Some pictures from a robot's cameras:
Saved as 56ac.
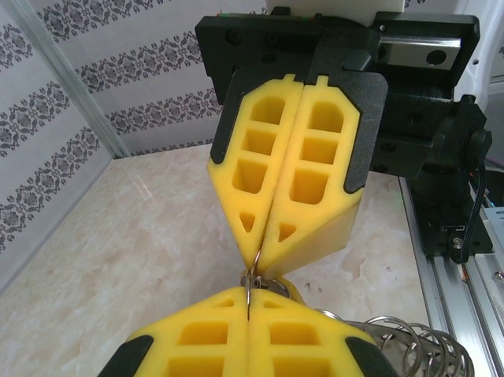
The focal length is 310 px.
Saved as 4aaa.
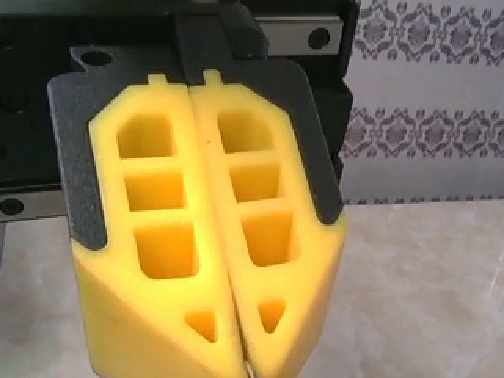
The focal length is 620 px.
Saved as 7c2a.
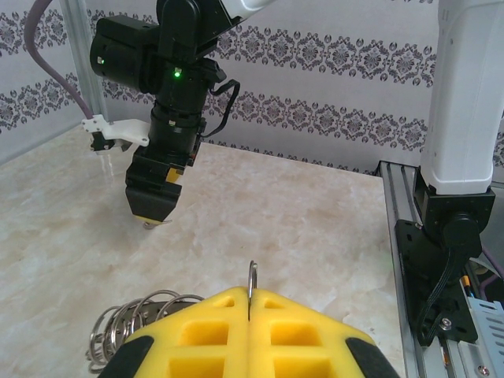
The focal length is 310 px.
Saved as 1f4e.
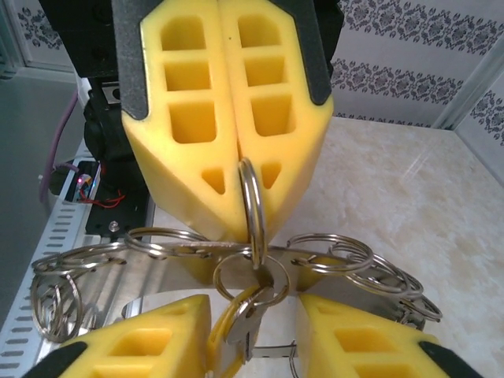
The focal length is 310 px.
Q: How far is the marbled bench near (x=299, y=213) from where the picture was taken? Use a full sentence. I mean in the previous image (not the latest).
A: The range from the camera to the marbled bench near (x=299, y=213) is 52 cm.
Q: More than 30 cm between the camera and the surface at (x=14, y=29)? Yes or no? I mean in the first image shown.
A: Yes.
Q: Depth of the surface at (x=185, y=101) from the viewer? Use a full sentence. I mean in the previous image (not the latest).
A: The camera is separated from the surface at (x=185, y=101) by 32 cm.
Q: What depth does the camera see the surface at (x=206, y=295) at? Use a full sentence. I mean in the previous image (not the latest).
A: Seen from the camera, the surface at (x=206, y=295) lies at a depth of 37 cm.
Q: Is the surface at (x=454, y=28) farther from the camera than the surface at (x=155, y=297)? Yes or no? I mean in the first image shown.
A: No.
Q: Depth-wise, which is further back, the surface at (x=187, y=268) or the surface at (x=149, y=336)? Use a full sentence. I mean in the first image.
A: Between the surface at (x=187, y=268) and the surface at (x=149, y=336), the object deeper in the scene is the surface at (x=187, y=268).
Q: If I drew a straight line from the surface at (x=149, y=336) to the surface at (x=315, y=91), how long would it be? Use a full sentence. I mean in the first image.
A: The Euclidean distance from the surface at (x=149, y=336) to the surface at (x=315, y=91) measures 8 cm.
